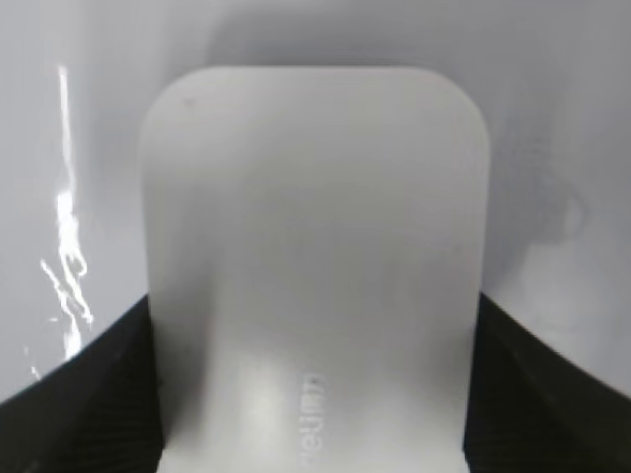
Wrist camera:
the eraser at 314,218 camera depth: 10 centimeters.
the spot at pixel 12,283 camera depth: 17 centimeters.
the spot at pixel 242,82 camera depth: 9 centimeters.
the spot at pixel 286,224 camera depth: 10 centimeters.
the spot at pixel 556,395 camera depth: 8 centimeters.
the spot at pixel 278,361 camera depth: 10 centimeters.
